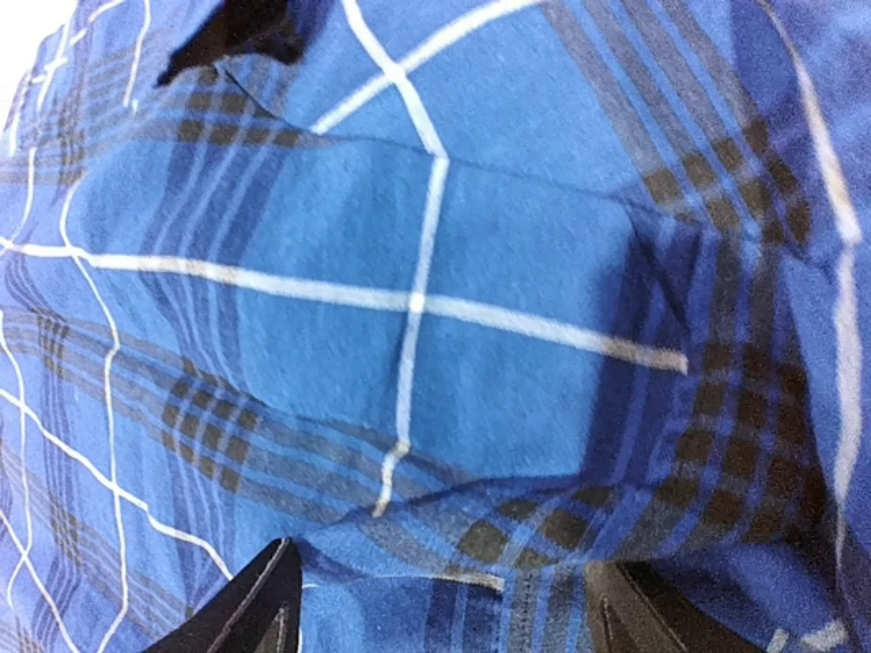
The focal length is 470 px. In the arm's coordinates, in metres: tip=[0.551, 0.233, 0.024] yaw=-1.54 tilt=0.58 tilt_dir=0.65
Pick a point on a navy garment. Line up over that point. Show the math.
Navy garment: at (470, 354)
Spot straight below the gripper: (443, 564)
Gap right in the picture ≈ 0.005 m
Gap up in the picture ≈ 0.047 m
Picture right, in the arm's axes = (cos(yaw), sin(yaw)) = (cos(-1.54), sin(-1.54)) = (0.031, -1.000)
Picture up, in the arm's axes = (-sin(yaw), cos(yaw)) = (1.000, 0.031)
Move = gap right × picture right + gap up × picture up = 0.005 × (0.031, -1.000) + 0.047 × (1.000, 0.031) = (0.047, -0.004) m
Goal = tip + move = (0.551, 0.233) + (0.047, -0.004) = (0.598, 0.229) m
Length of the move = √(0.047² + (-0.004)²) = 0.047 m
Lined up before the move (within 0.02 m)? 0.047 ≥ 0.02, so no
